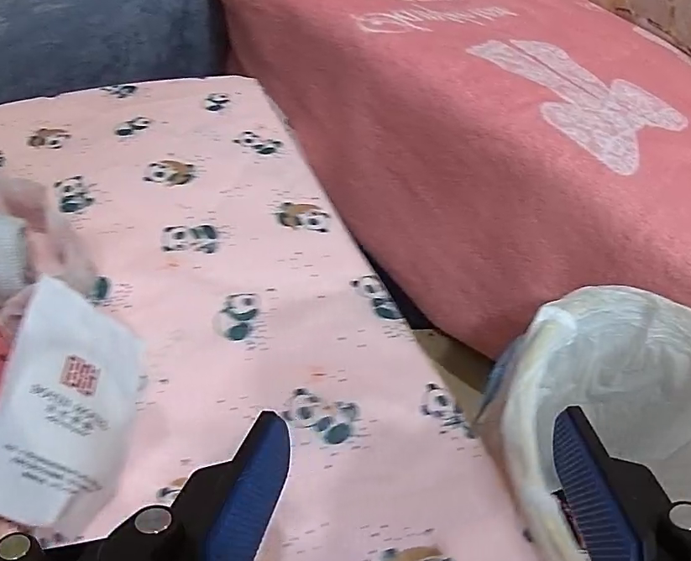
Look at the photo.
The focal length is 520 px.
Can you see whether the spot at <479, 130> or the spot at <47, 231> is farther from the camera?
spot at <479, 130>

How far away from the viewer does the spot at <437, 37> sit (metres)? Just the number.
0.493

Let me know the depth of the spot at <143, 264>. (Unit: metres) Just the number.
0.289

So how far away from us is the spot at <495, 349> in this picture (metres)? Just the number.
0.494

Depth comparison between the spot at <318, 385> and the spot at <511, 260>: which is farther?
spot at <511, 260>

